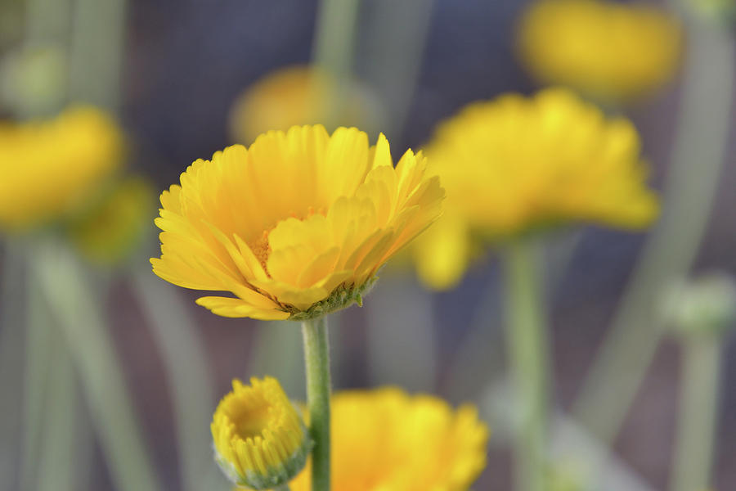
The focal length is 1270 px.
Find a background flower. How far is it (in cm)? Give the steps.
Location: (529, 176)
Endpoints: (413, 248), (639, 141)
Apparent size = √((639 − 413)² + (248 − 141)²) = 250 px
True size ≈ 4.8 cm
Distance from the camera = focal length × true size / apparent size = 1270 × 4.8 / 250 = 24.4 cm
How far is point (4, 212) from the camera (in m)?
0.301
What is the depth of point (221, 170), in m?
0.148
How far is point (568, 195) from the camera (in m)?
0.235
